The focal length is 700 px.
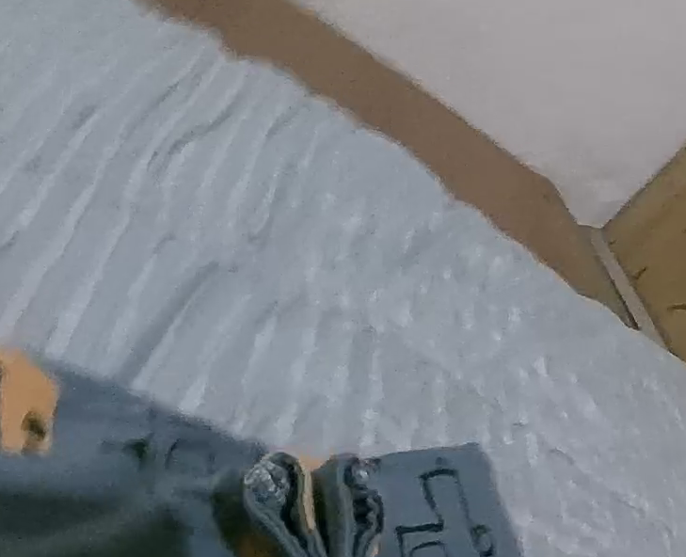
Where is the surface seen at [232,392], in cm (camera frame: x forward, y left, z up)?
(26.0, 4.2, -4.3)

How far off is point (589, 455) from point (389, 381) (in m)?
0.170

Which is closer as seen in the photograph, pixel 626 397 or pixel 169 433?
pixel 169 433

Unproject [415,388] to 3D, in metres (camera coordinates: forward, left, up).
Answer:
(0.341, -0.036, -0.054)

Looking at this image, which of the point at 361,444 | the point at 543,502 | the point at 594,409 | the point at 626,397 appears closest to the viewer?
the point at 361,444

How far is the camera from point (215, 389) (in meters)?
0.255

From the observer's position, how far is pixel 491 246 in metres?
0.556

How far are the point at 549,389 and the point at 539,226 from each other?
0.689m

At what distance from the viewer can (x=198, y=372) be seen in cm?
25.8

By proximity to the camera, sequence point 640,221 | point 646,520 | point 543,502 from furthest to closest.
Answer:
point 640,221, point 646,520, point 543,502

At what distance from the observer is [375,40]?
1.362 meters

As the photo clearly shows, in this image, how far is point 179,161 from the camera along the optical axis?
0.380m

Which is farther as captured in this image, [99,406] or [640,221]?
[640,221]

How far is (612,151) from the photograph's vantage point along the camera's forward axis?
4.797ft

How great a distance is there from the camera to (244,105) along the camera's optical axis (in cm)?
49.2

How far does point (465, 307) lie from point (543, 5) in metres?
1.094

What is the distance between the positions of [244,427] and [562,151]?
1.371 meters

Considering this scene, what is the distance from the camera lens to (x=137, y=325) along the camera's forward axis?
0.845ft

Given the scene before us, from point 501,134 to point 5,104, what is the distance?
4.146ft

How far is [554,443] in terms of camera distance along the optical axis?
1.298ft

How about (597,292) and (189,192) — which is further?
(597,292)

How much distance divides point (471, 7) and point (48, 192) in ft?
3.978

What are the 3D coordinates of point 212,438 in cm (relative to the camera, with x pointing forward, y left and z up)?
(21.7, 4.2, -5.1)
